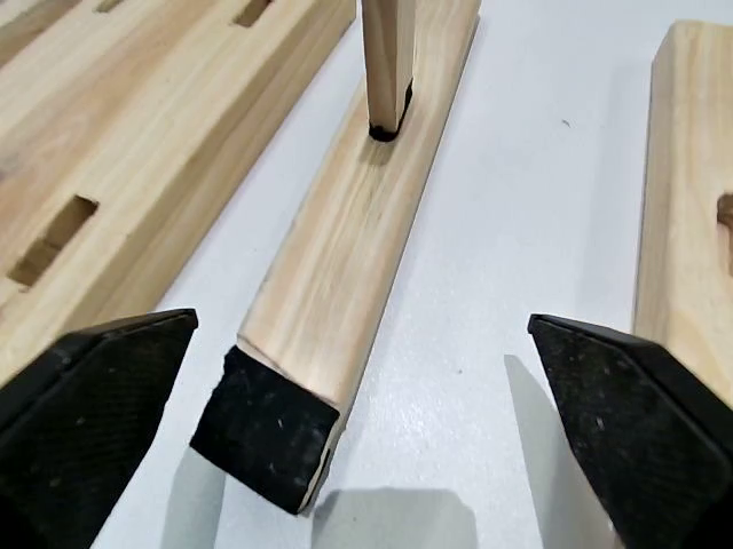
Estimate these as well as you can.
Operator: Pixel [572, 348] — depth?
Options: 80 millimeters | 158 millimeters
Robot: 80 millimeters
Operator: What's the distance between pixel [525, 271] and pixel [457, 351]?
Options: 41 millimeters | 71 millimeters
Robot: 41 millimeters
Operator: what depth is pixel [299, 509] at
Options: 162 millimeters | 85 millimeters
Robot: 85 millimeters
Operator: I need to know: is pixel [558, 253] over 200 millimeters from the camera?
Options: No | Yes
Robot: No
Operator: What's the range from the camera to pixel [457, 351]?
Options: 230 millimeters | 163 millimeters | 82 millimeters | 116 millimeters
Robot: 116 millimeters
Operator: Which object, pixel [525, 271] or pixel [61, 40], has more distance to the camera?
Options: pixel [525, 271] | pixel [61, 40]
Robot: pixel [61, 40]
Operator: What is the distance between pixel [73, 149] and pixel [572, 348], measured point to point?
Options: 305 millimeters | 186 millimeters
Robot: 186 millimeters
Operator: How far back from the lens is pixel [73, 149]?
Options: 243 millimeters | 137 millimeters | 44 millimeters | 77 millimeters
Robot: 137 millimeters
